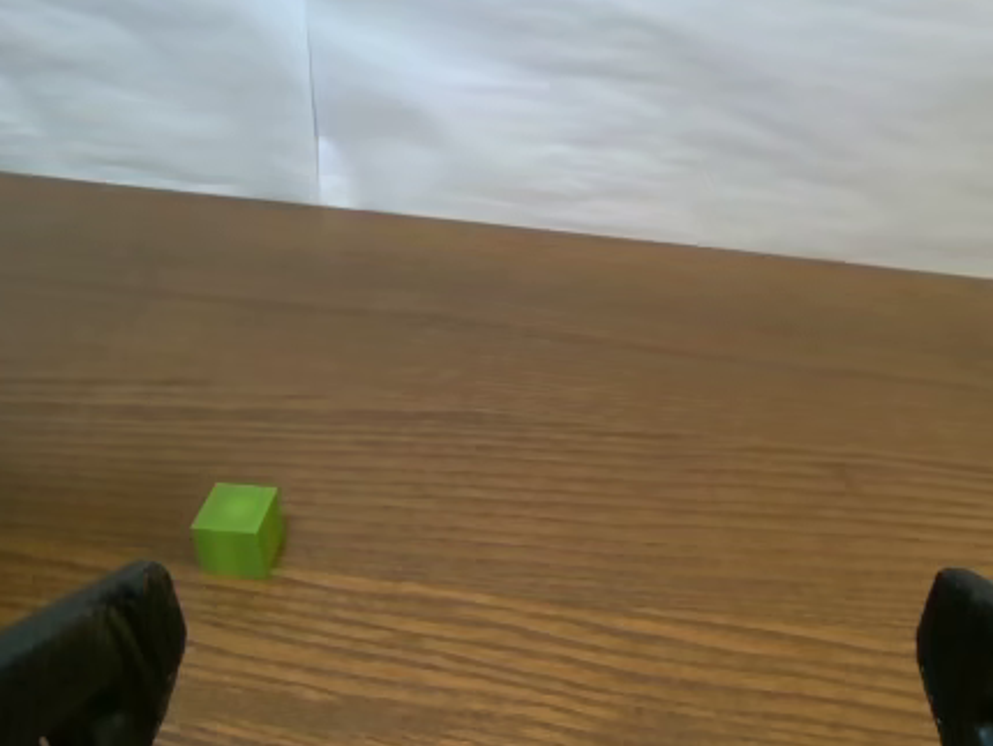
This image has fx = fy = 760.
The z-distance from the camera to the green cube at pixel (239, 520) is 30.3 centimeters.
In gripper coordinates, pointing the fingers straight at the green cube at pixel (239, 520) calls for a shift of 12.7 centimeters left and 12.1 centimeters down.
